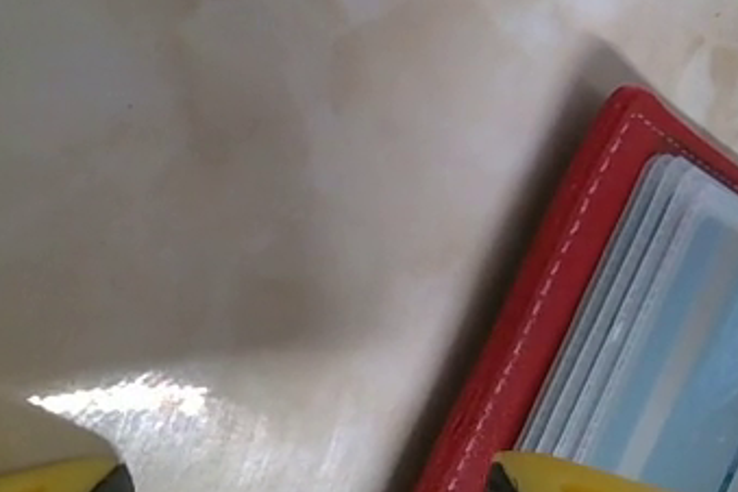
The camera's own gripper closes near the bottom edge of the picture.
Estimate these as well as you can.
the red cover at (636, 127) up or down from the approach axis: up
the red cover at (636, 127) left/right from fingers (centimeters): right by 4
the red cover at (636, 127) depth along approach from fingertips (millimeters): 36
